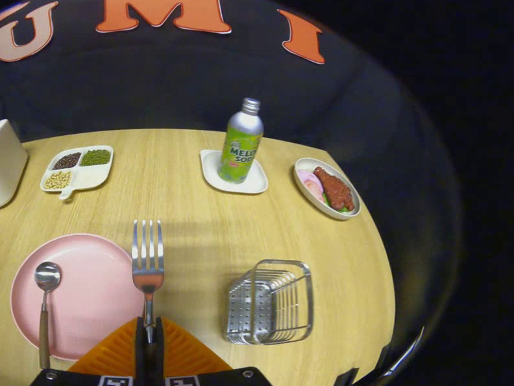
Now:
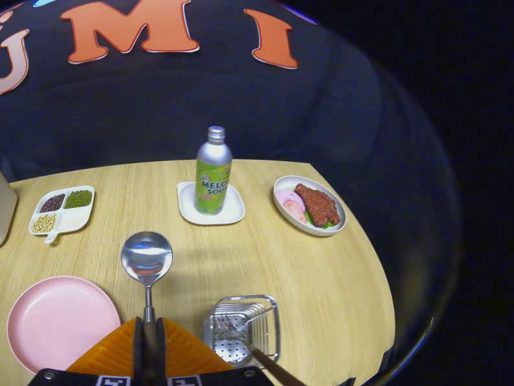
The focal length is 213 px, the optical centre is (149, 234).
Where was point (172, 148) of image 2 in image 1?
[195, 118]
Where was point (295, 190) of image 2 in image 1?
[314, 172]
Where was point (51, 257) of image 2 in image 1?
[64, 214]
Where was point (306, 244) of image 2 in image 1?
[324, 225]
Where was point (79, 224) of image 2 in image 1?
[96, 181]
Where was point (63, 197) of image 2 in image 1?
[79, 155]
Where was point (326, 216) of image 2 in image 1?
[343, 200]
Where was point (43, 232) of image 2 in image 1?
[56, 189]
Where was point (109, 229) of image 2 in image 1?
[128, 188]
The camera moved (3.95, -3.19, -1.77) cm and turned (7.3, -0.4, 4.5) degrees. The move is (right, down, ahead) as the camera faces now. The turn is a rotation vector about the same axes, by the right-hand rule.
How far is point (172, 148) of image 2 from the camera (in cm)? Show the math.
In image 1: (195, 118)
Lens distortion: too large to triangulate
Depth ≈ 62.0 cm
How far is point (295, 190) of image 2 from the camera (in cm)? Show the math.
In image 1: (314, 172)
Lens distortion: too large to triangulate
Depth ≈ 41.0 cm
